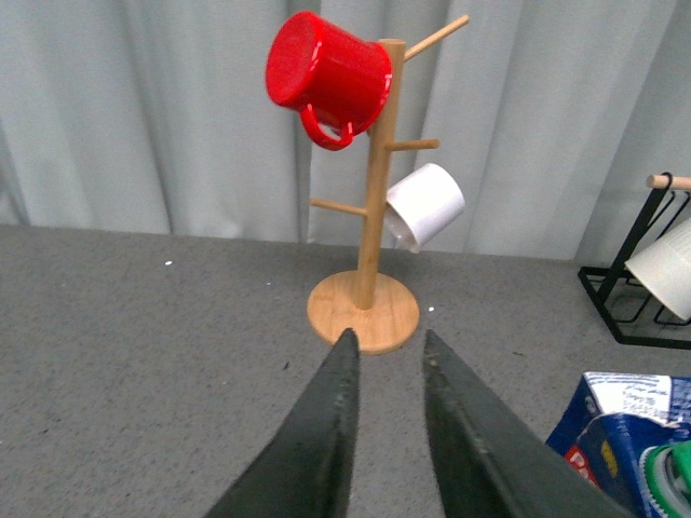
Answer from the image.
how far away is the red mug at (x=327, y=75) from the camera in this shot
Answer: 291 millimeters
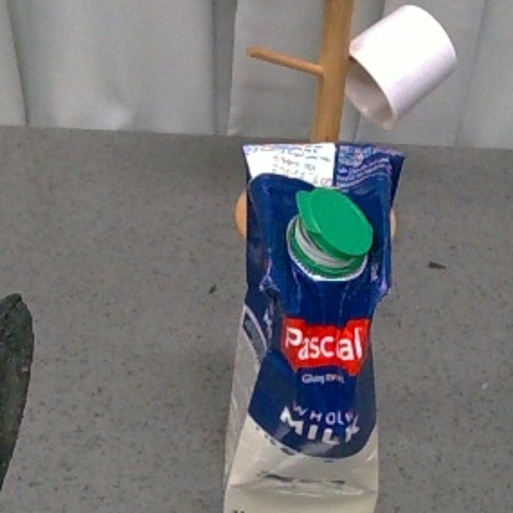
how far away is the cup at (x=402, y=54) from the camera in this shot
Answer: 504 millimeters
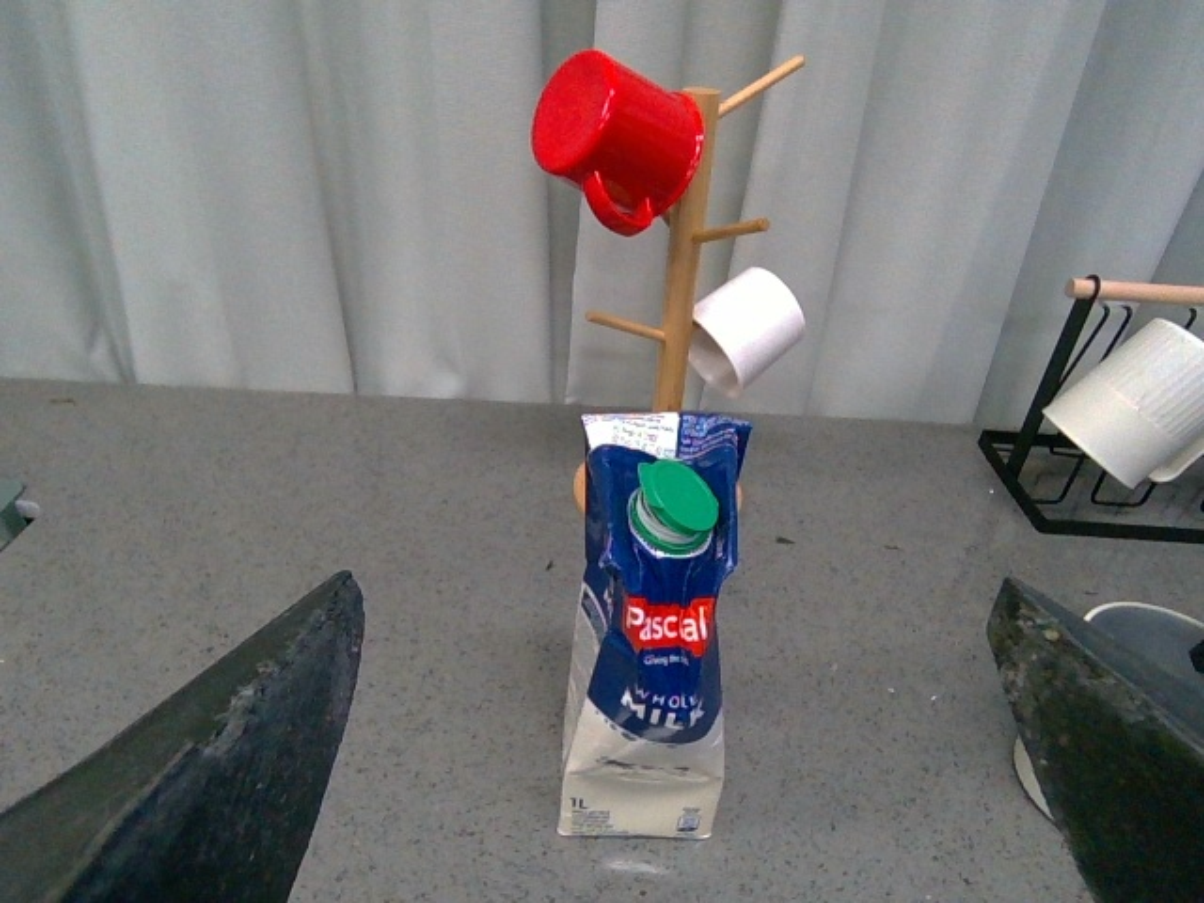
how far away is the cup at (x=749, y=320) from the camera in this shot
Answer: 502 millimeters
